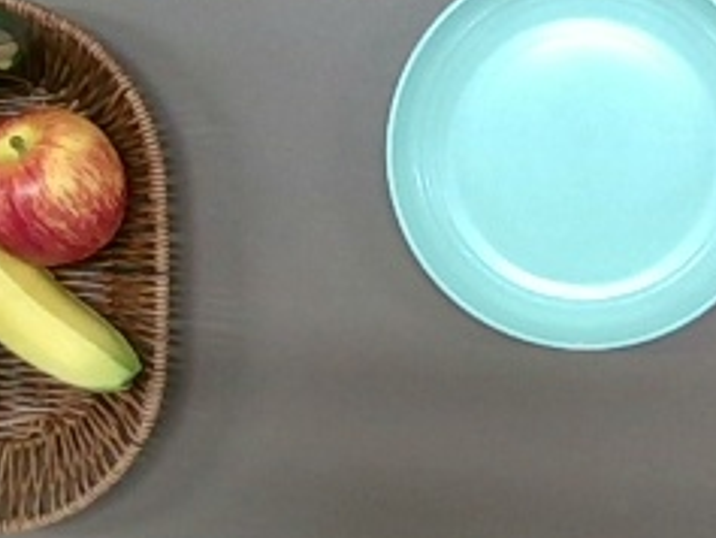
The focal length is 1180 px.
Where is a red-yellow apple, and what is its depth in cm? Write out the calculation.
Position in the image: (37, 188)
Endpoints: (8, 119), (80, 262)
Size in pixels = √((80 − 8)² + (262 − 119)²) = 160 px
True size ≈ 7.6 cm
Distance = focal length × true size / size in pixels = 1180 × 7.6 / 160 = 56.0 cm
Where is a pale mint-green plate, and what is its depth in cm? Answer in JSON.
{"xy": [590, 152], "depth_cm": 59.9}
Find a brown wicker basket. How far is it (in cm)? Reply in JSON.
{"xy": [4, 451], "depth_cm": 62.8}
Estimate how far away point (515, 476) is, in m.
0.62
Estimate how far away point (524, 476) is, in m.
0.62
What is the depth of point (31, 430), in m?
0.63
